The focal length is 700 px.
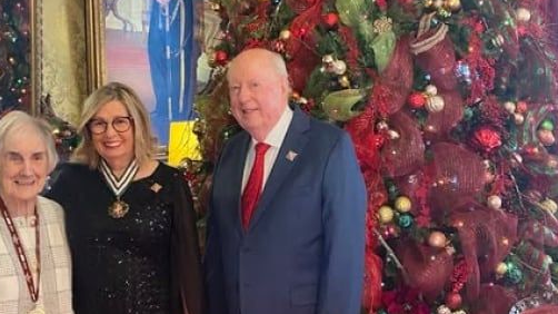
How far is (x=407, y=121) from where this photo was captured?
2.54m

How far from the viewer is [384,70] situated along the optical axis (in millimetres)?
2484

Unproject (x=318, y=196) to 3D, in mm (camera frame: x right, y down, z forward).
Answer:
(114, 114, 2026)

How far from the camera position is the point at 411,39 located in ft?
8.36

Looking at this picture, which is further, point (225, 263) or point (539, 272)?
point (539, 272)

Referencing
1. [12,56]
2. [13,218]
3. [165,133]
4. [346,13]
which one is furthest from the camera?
[165,133]

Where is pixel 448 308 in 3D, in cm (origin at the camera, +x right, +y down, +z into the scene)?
(63, 56, 260)

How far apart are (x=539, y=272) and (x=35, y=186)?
193cm

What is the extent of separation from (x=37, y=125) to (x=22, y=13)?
153cm

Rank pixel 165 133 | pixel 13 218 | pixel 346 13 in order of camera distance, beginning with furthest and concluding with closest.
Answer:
pixel 165 133, pixel 346 13, pixel 13 218

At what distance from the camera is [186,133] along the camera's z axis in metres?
4.13

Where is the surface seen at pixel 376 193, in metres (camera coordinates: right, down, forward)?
(0.35, 0.13, 2.53)

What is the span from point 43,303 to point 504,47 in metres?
1.94

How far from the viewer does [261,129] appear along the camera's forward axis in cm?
212

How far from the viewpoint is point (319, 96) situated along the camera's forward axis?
2567 millimetres

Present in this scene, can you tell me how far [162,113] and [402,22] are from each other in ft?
6.33

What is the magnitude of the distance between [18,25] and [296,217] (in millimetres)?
1948

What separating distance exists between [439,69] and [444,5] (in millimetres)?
245

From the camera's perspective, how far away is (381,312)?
2611mm

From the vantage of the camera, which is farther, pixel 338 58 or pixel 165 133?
pixel 165 133

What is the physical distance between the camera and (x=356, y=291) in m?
2.06

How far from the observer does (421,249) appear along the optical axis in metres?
2.56

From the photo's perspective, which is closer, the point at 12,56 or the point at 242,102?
the point at 242,102
